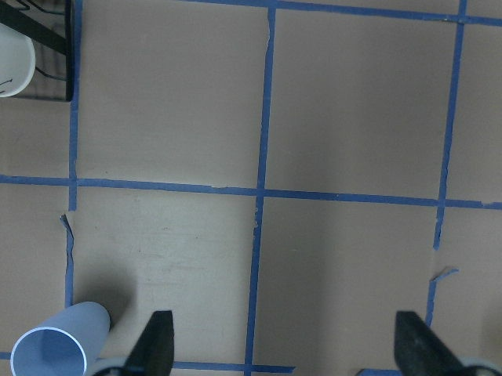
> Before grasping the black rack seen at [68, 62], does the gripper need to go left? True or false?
true
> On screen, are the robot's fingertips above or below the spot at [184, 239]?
below
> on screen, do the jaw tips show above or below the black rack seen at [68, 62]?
below
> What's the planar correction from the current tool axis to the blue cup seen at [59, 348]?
left 25.2 centimetres and down 16.9 centimetres
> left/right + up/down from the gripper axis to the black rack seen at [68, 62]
left 24.4 centimetres and up 18.1 centimetres
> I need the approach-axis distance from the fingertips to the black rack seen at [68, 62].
31.1 centimetres
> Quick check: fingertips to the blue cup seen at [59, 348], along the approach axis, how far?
26.5 centimetres
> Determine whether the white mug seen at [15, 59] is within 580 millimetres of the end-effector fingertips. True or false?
true
